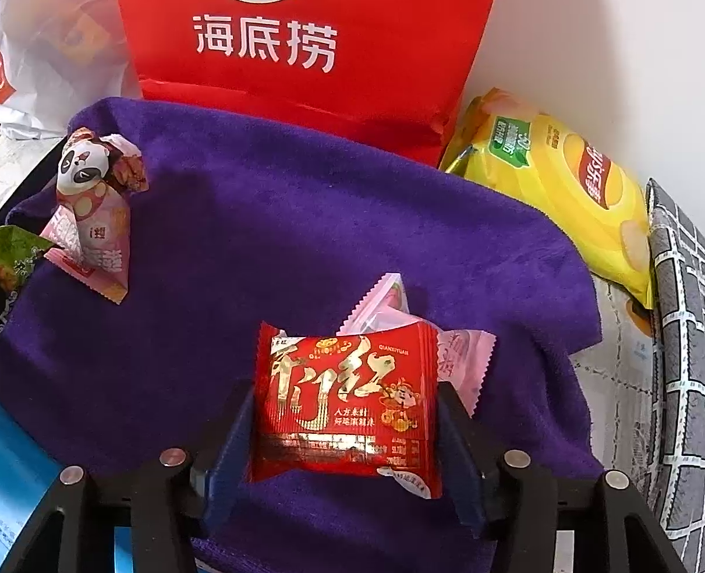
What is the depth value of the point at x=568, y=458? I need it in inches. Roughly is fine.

Estimated at 4 inches.

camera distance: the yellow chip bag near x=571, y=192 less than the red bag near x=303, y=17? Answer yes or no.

no

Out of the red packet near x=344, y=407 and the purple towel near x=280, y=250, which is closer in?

The red packet, it seems.

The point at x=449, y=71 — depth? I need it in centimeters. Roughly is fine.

The camera is 14 centimeters from the point at x=449, y=71.

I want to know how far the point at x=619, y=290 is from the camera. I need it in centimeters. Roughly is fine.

Somewhere near 21 centimeters.

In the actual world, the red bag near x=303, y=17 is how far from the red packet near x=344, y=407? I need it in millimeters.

roughly 171 millimeters

